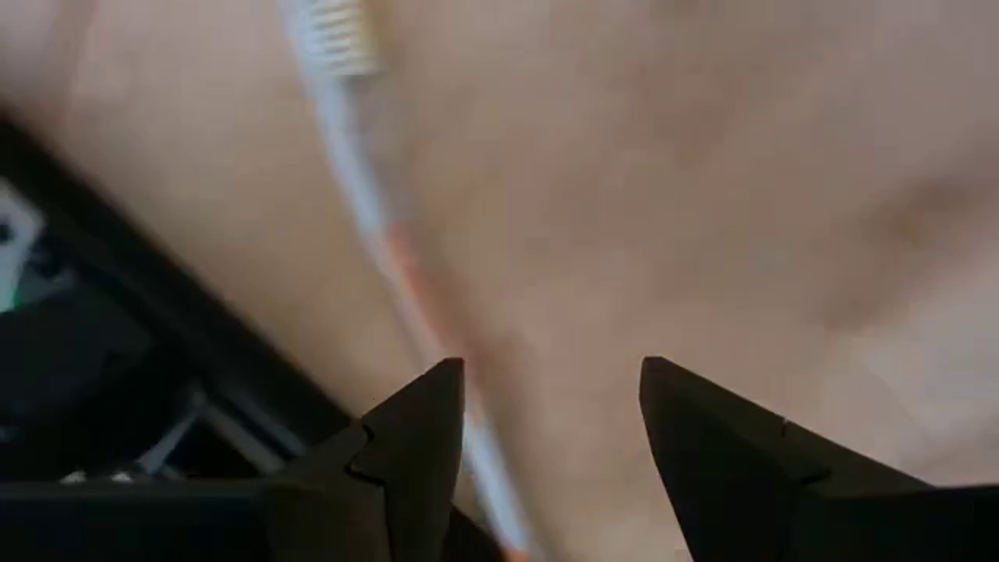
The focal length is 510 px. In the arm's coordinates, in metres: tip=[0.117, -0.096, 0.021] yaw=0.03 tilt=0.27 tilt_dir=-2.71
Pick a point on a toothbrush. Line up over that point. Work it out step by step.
Toothbrush: at (391, 248)
Spot straight below the gripper: (569, 308)
Gap right in the image: about -0.052 m
Gap up in the image: about 0.013 m
Image right, in the arm's axes = (cos(yaw), sin(yaw)) = (cos(0.03), sin(0.03)) = (1.000, 0.030)
Image up, in the arm's axes = (-sin(yaw), cos(yaw)) = (-0.030, 1.000)
Move = gap right * image right + gap up * image up = -0.052 * (1.000, 0.030) + 0.013 * (-0.030, 1.000) = (-0.052, 0.011) m
New position = tip + move = (0.117, -0.096) + (-0.052, 0.011) = (0.065, -0.085) m
Length of the move = sqrt((-0.052)^2 + 0.011^2) = 0.053 m
Lined up before moving (within 0.02 m)? 0.053 >= 0.02, so no
